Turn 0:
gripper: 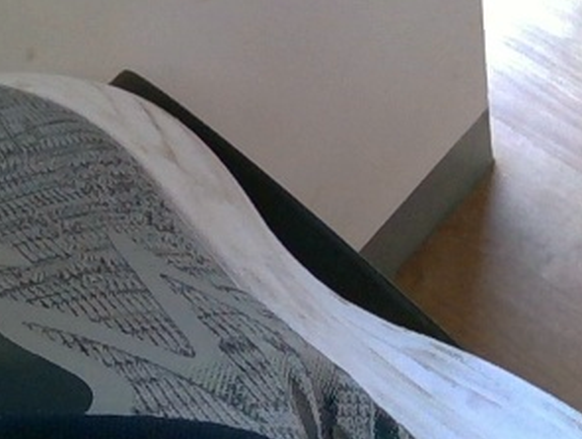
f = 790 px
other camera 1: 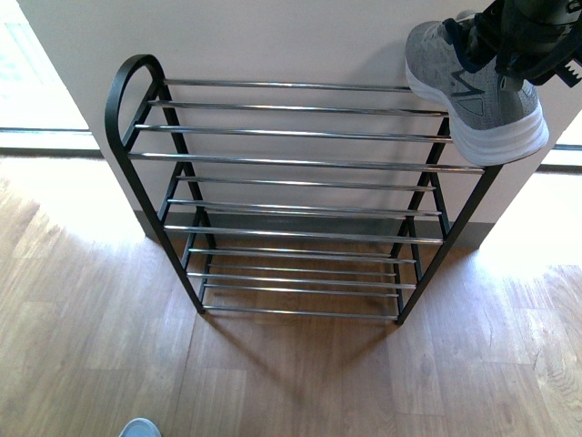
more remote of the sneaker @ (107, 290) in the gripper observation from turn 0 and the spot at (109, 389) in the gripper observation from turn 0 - The sneaker @ (107, 290) in the gripper observation from turn 0
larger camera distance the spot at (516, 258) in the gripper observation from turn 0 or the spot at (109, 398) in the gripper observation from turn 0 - The spot at (516, 258) in the gripper observation from turn 0
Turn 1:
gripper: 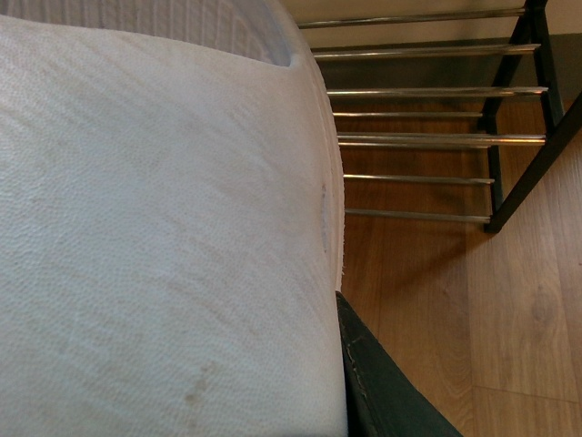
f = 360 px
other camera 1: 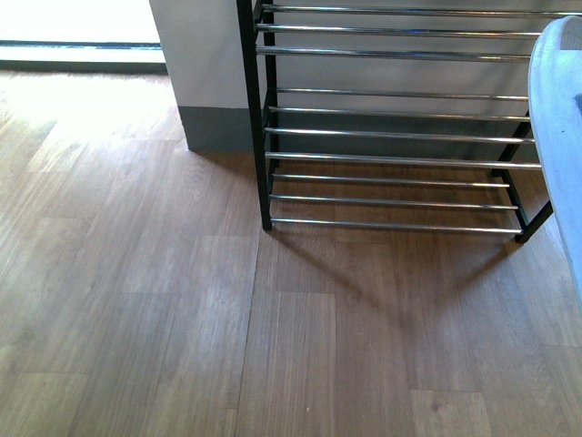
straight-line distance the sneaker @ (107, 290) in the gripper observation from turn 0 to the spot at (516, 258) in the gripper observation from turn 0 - 29.4 in
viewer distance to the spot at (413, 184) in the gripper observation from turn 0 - 28.0 in
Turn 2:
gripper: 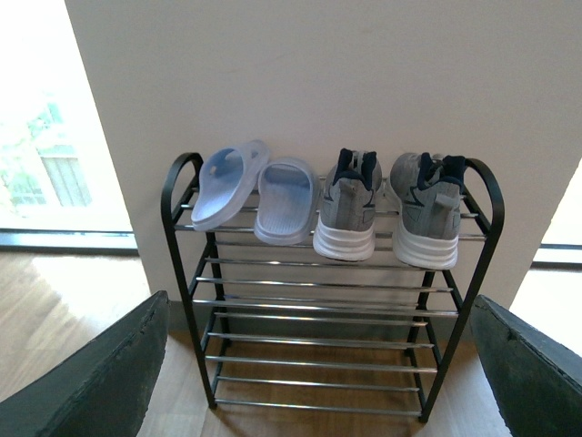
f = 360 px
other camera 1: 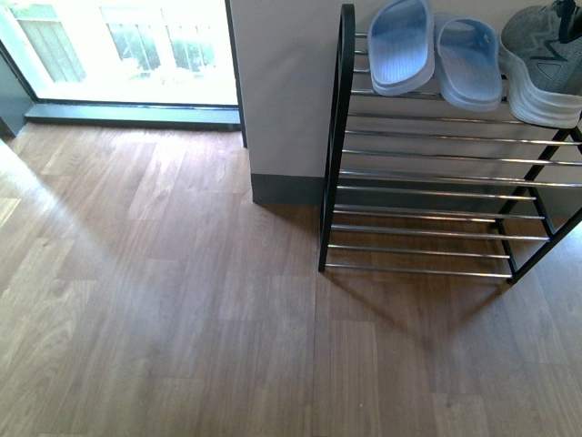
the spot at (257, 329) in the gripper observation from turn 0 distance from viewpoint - 4.3 in
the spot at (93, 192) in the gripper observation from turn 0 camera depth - 6.6 in
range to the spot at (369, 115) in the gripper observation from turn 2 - 23.0 in
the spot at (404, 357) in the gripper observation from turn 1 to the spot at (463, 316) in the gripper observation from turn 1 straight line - 3.9 in
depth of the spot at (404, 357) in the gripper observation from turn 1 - 19.2 in
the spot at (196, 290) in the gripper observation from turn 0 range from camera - 4.8 in
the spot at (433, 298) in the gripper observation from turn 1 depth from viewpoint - 20.1 in
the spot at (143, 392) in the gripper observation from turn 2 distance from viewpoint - 3.3 in
